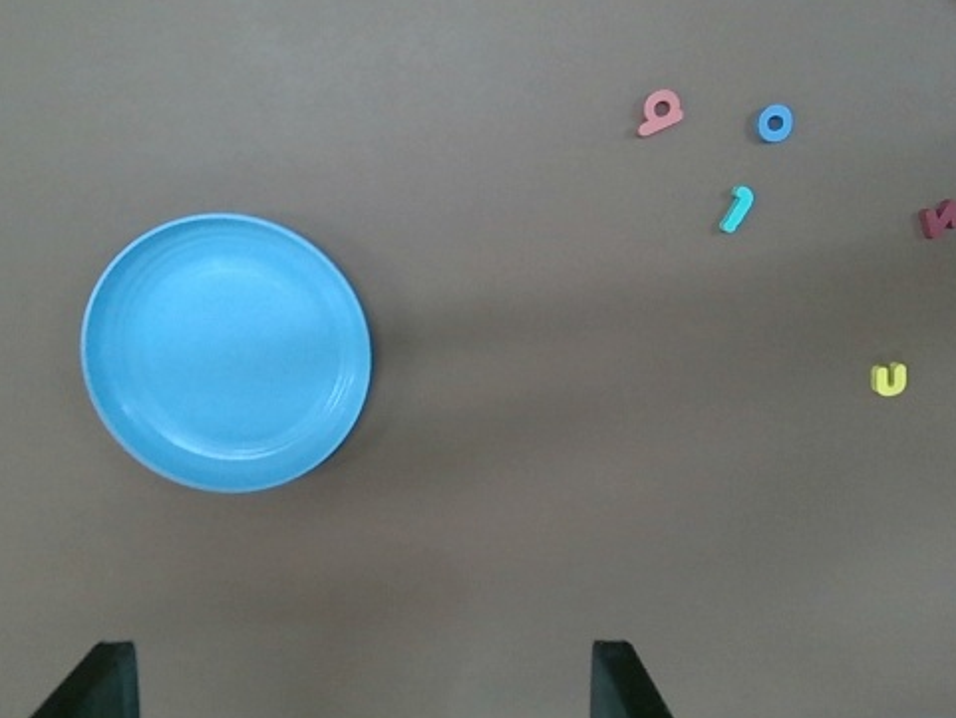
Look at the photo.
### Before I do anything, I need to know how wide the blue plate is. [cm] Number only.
19.7

